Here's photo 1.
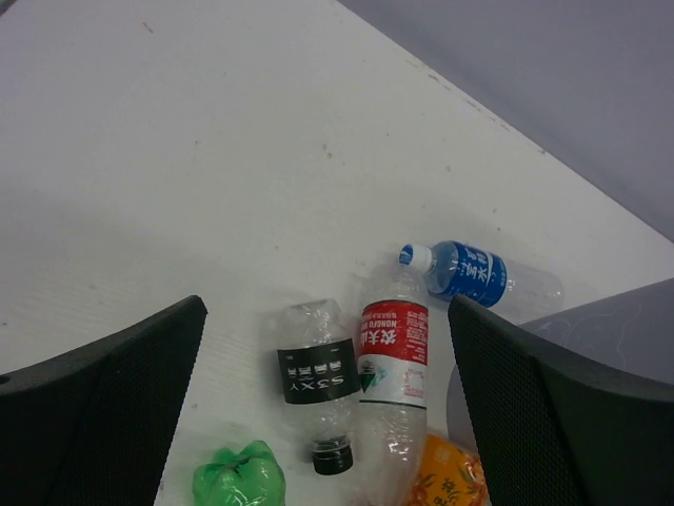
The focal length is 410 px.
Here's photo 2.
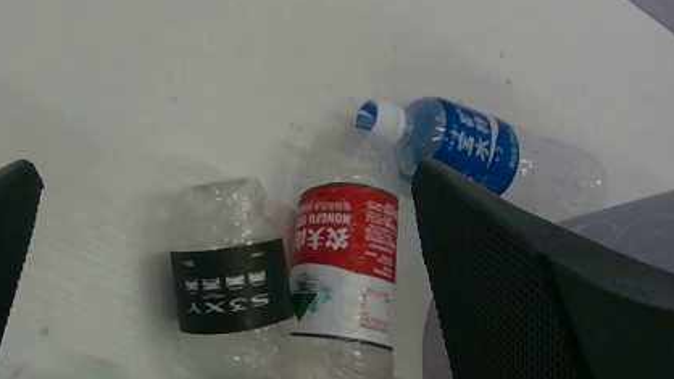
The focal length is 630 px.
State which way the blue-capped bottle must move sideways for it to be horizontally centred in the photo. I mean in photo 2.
Left
